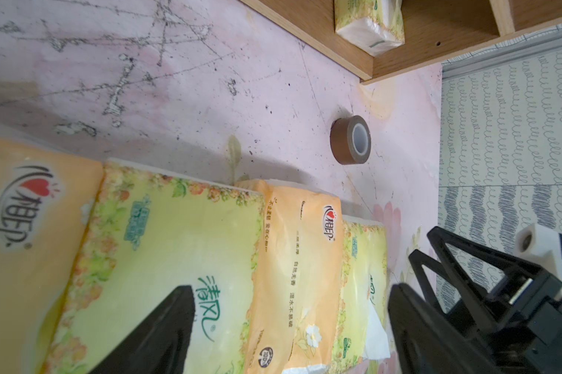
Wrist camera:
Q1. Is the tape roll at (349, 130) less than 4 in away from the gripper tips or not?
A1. No.

